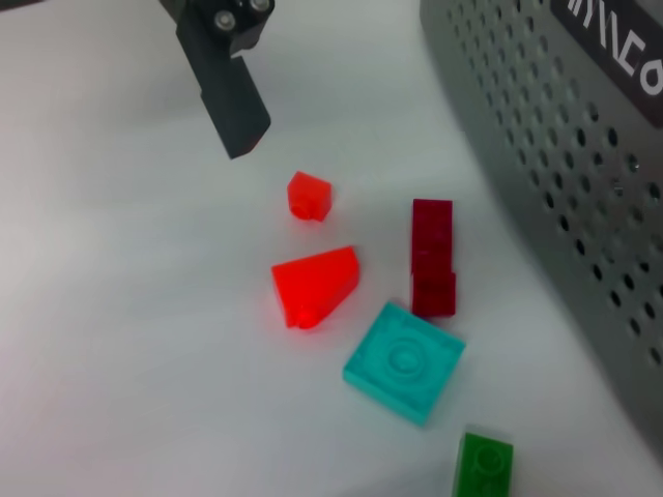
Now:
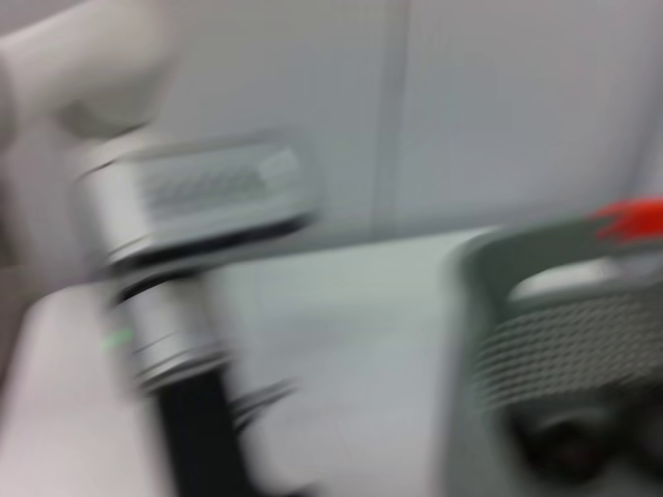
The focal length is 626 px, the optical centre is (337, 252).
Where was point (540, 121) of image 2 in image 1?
out of view
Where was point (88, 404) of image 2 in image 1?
out of view
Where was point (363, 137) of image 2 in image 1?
out of view
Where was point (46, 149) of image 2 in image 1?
out of view
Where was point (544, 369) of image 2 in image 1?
out of view
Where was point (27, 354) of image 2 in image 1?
out of view
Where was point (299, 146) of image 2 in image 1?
out of view
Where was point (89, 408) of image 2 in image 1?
out of view
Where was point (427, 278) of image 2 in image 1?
out of view
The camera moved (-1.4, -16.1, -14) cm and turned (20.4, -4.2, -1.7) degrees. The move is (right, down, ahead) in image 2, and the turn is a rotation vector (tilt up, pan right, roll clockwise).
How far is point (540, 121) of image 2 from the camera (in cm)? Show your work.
In image 1: out of view, so can't triangulate
Depth: about 68.7 cm
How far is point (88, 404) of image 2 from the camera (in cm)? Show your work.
In image 1: out of view, so can't triangulate
Depth: about 54.3 cm
